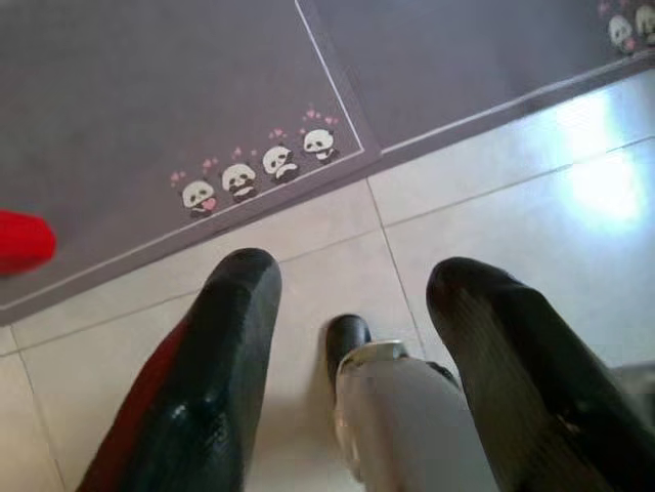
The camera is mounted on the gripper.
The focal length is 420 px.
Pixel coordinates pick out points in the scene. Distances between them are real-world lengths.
### What distance is there between the spot at pixel (396, 222) and the spot at pixel (565, 72)? Tell me briefly.
About 38.3 centimetres.

### Estimate the distance between the camera and the spot at pixel (565, 72). Tell me briefly.
Close to 68.8 centimetres.

### Judging from the image, how far is the spot at pixel (601, 73) from the spot at pixel (167, 213)? Tell me briefly.
Roughly 74.9 centimetres in a straight line.

### Give me the range from the camera to the spot at pixel (601, 73). Tell me briefly.
I'd say 69.3 centimetres.

### What depth would a depth sensor at the camera report for the spot at pixel (396, 222)? Tell me briefly.
The depth is 66.1 centimetres.

### What's the distance from my viewpoint to the spot at pixel (617, 247)? Tell me briefly.
Estimated at 68.3 centimetres.

### Tell me how far into the scene the spot at pixel (149, 194) sits, measured from the camera. Tell me briefly.
Looks like 64.4 centimetres.

